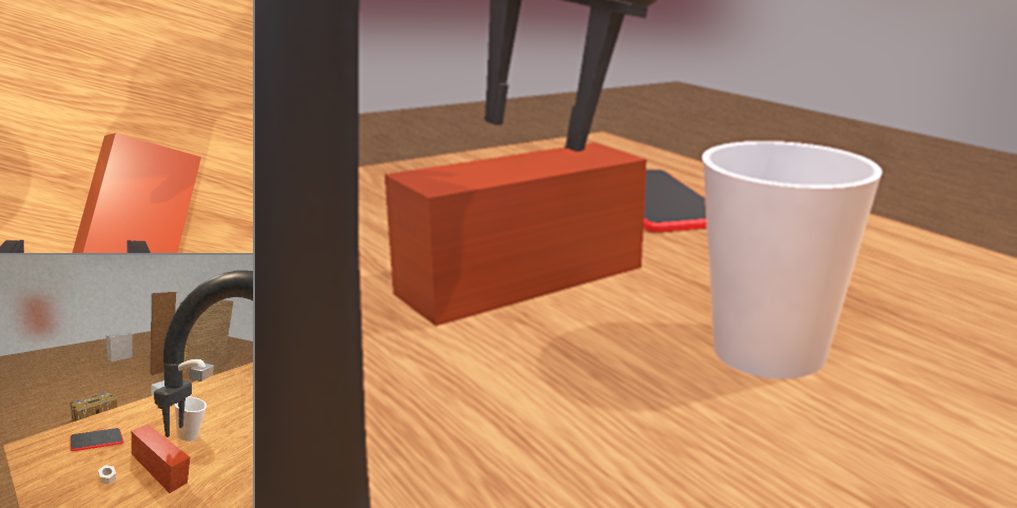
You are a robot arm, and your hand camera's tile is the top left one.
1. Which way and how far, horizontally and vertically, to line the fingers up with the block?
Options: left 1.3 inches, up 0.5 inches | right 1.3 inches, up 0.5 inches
right 1.3 inches, up 0.5 inches
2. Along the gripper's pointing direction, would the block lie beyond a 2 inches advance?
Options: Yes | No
No
